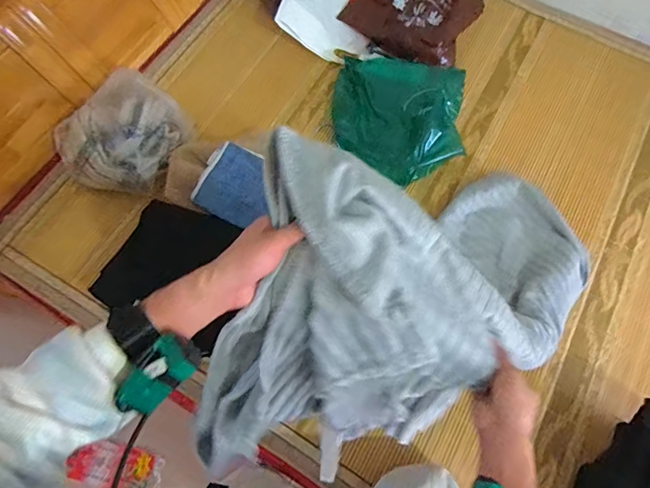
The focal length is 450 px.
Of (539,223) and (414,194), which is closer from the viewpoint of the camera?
(539,223)

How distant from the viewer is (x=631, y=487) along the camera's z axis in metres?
0.737

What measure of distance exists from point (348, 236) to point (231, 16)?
3.740 feet

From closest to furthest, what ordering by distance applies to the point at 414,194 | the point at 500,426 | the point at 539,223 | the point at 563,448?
the point at 500,426 → the point at 563,448 → the point at 539,223 → the point at 414,194

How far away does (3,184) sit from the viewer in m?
1.107

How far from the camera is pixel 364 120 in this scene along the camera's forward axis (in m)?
1.129

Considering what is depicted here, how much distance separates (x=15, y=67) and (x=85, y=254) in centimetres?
45.2

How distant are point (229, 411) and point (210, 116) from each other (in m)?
0.884

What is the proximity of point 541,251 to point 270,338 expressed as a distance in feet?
2.547

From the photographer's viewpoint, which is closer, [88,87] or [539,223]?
[539,223]

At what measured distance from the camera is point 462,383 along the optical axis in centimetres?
55.3

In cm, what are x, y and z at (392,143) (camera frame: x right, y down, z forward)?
(16.8, -24.7, 108.2)

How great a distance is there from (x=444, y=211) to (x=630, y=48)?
2.540 ft

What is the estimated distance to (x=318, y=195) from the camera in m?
0.450

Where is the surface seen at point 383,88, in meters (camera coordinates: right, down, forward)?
(0.159, -0.416, 1.174)

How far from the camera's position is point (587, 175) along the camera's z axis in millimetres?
1135

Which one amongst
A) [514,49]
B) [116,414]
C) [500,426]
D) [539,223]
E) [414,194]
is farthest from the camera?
[514,49]

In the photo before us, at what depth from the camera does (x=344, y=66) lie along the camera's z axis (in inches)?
48.78

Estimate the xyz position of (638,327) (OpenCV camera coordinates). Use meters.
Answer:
(0.711, 0.187, 0.998)

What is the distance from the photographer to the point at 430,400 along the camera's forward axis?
2.034 feet

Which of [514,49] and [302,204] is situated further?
[514,49]

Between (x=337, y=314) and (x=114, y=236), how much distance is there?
837mm

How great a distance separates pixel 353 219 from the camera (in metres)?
0.452
